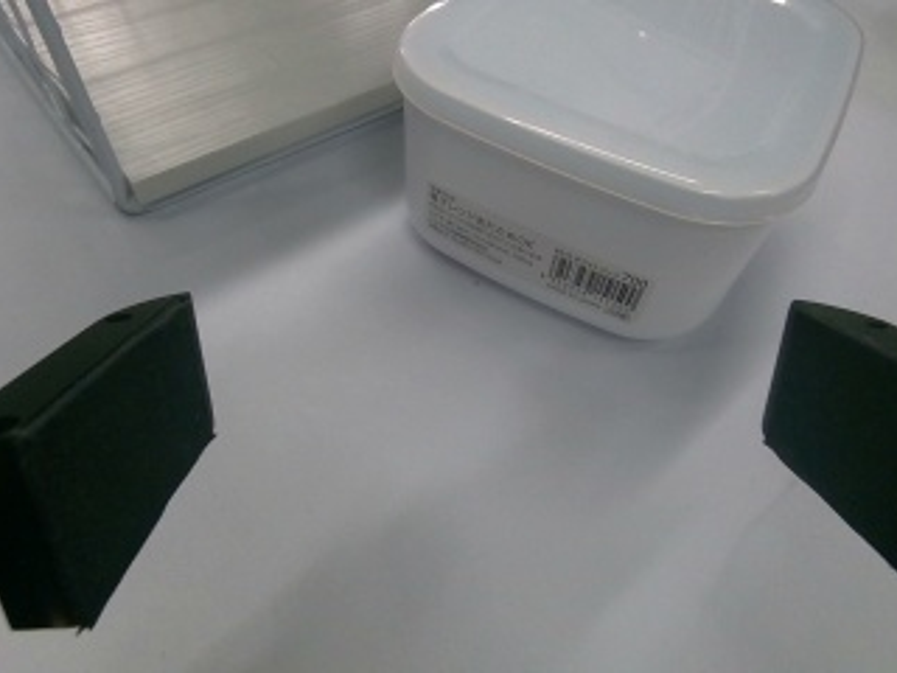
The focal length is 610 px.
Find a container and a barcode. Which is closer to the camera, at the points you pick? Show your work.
Container: at (646, 194), depth: about 14.1 cm
Barcode: at (604, 287), depth: about 17.0 cm
Compare the depths: 14.1 < 17.0
Answer: container
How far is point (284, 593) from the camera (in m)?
0.134
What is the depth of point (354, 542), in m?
0.142
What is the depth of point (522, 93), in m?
0.148
